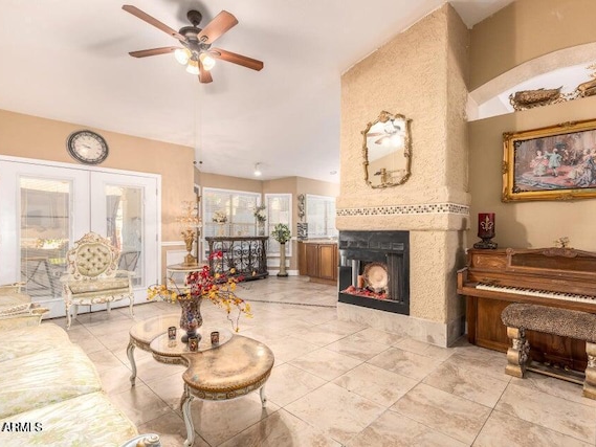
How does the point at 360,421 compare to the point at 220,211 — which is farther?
the point at 220,211

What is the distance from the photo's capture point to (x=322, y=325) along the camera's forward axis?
3.79 meters

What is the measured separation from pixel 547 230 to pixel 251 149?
495 centimetres

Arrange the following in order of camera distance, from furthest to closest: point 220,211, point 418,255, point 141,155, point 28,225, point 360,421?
1. point 220,211
2. point 141,155
3. point 28,225
4. point 418,255
5. point 360,421

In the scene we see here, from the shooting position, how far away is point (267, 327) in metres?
3.75

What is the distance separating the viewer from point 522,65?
3074 millimetres

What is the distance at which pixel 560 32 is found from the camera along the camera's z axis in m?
2.84

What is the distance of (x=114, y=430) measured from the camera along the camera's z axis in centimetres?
114

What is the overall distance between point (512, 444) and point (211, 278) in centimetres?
206

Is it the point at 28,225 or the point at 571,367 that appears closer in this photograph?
the point at 571,367

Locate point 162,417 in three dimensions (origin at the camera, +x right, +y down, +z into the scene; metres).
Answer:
(-0.88, 1.26, 1.99)

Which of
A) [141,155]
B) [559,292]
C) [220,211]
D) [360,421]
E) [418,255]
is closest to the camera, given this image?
[360,421]

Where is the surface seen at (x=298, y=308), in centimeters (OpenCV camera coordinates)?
(0, 131, 464)

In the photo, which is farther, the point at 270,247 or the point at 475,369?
the point at 270,247

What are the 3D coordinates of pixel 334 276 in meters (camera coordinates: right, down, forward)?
(0.79, 1.14, 6.41)

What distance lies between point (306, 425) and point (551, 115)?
3.57 metres

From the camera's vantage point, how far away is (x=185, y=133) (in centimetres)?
520

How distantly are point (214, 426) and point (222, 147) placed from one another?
5.09 meters

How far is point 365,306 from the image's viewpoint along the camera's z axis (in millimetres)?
3669

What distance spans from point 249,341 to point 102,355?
184 centimetres

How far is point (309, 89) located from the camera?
4212 mm

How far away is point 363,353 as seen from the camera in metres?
2.90

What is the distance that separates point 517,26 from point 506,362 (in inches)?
132
